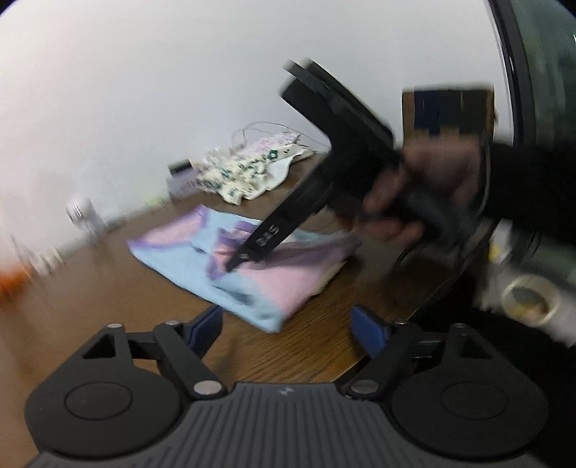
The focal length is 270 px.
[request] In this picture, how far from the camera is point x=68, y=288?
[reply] 36.0 centimetres
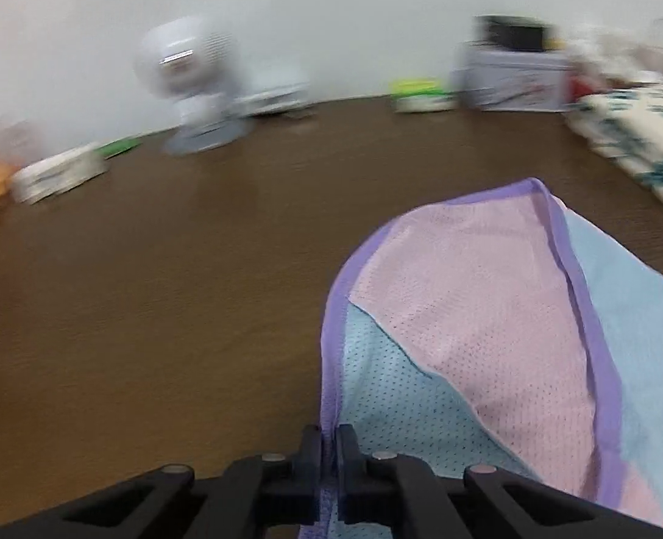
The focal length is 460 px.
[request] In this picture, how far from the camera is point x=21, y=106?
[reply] 46.9 centimetres
